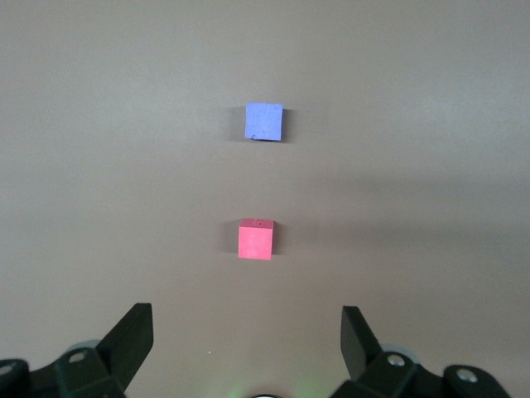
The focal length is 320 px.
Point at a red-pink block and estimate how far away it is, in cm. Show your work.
Position in the image: (254, 230)
Edges: (254, 259), (256, 219)
Span in the image = √((256 - 254)² + (259 - 219)²) = 40 px
Real span ≈ 7.5 cm
Distance = focal length · real span / span in the image = 320 · 7.5 / 40 = 60.0 cm
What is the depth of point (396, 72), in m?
0.566
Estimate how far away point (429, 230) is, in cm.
61.8
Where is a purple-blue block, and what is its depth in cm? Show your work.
Position in the image: (263, 116)
Edges: (262, 139), (264, 102)
Span in the image = √((264 - 262)² + (139 - 102)²) = 37 px
Real span ≈ 6.0 cm
Distance = focal length · real span / span in the image = 320 · 6.0 / 37 = 51.9 cm
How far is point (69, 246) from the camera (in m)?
0.658
